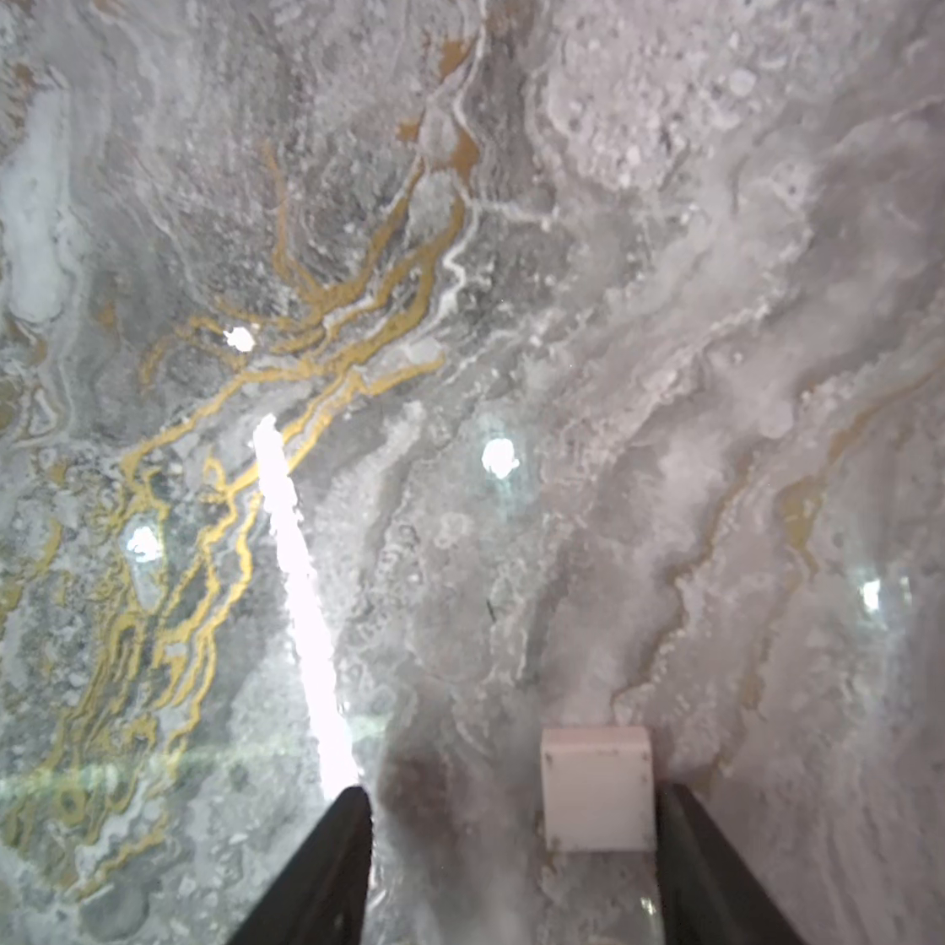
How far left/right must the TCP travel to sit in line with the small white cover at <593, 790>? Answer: 1.4 centimeters to the right
